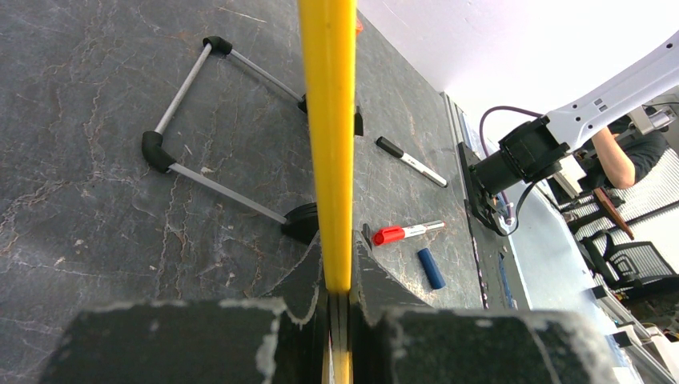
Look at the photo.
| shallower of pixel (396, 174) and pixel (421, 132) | Pixel (396, 174). |
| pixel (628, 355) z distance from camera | 28 in. |
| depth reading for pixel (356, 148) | 15 in. |
